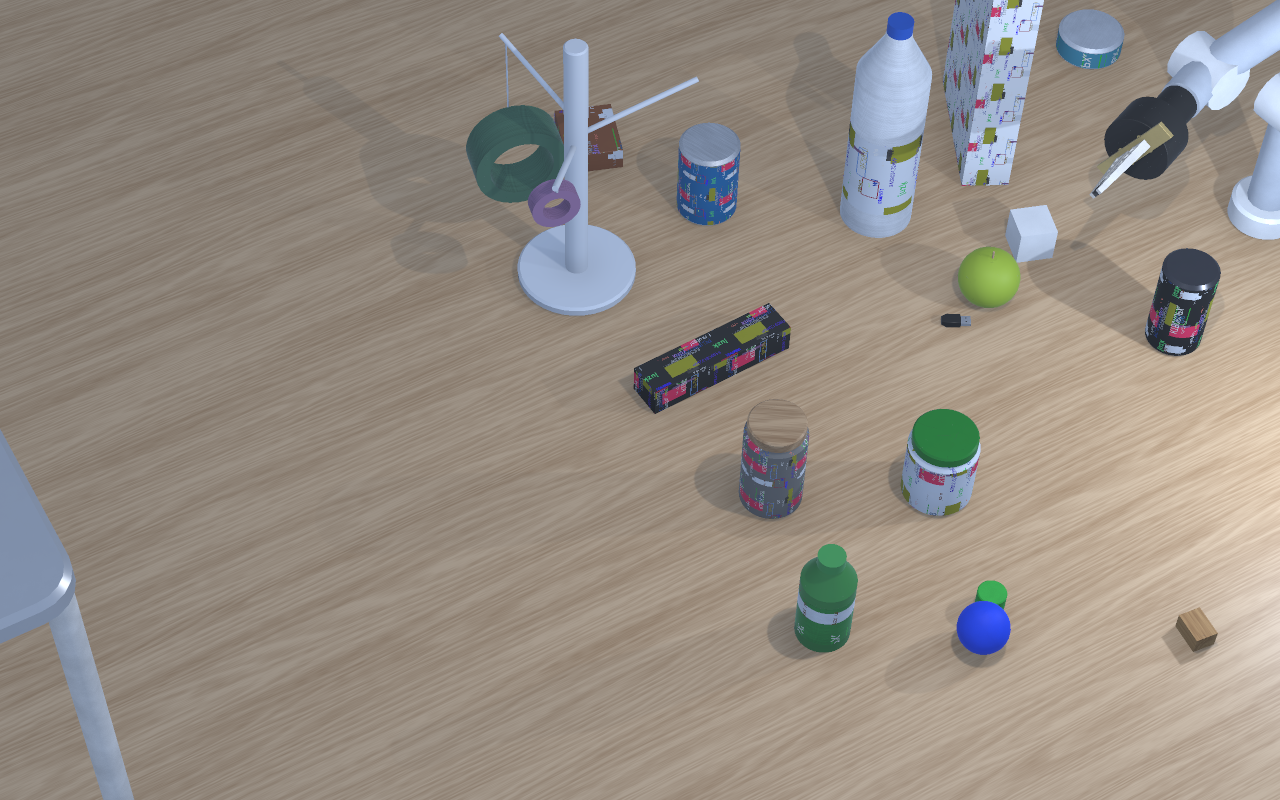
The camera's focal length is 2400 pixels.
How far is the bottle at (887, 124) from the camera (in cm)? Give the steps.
Real size ≈ 8.6 cm
Edges: (850, 120), (923, 129)
Apparent size = √((923 − 850)² + (129 − 120)²) = 74 px
Depth = focal length × real size ÷ apparent size = 2400 × 8.6 ÷ 74 = 278.9 cm
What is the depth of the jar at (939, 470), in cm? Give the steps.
Real size ≈ 11.9 cm
Edges: (932, 514), (950, 409)
Apparent size = √((950 − 932)² + (514 − 409)²) = 107 px
Depth = focal length × real size ÷ apparent size = 2400 × 11.9 ÷ 107 = 266.9 cm
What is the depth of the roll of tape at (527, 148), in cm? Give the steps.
Real size ≈ 10.7 cm
Edges: (473, 170), (559, 136)
Apparent size = √((559 − 473)² + (170 − 136)²) = 92 px
Depth = focal length × real size ÷ apparent size = 2400 × 10.7 ÷ 92 = 279.1 cm
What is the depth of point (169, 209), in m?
2.940
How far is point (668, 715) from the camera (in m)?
2.494
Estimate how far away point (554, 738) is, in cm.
247.4
